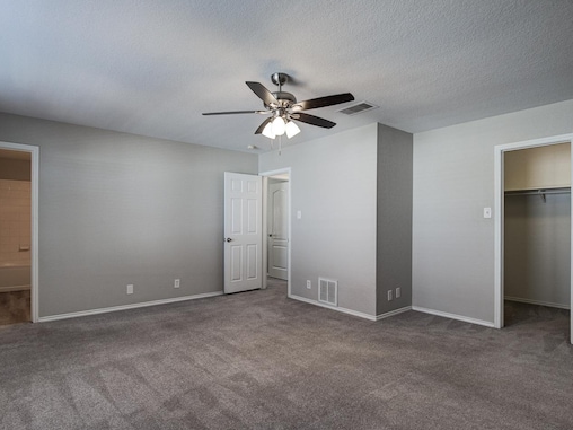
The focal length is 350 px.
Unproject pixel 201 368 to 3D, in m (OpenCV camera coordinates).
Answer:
(-0.73, 1.30, 2.95)

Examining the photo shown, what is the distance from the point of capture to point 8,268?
6363mm

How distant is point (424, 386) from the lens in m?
2.69

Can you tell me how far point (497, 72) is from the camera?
3.07 m

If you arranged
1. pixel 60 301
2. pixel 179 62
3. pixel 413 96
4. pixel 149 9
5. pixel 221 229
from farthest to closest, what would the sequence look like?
pixel 221 229 → pixel 60 301 → pixel 413 96 → pixel 179 62 → pixel 149 9

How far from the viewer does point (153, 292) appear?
205 inches

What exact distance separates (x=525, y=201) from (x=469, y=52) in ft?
12.8

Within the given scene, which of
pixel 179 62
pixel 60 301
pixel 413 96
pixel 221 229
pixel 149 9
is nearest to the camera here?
pixel 149 9

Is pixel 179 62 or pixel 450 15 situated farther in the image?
pixel 179 62

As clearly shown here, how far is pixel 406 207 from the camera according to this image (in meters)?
5.02

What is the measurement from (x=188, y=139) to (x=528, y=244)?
5.48m

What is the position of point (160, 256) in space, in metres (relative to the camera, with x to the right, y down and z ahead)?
(-1.92, 0.64, 5.30)

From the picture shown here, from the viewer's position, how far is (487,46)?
2641mm

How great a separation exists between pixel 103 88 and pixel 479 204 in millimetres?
4419

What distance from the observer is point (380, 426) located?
2.15 metres

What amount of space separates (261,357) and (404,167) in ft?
10.6

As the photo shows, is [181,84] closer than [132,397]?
No

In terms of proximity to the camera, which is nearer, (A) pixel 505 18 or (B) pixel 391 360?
(A) pixel 505 18

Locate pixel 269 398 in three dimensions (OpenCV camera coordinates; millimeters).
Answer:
(-126, 1292, 2449)

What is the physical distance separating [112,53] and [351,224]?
3370 mm

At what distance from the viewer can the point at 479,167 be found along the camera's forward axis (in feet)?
14.5

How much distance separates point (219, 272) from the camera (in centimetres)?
597

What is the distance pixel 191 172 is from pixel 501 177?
14.2ft
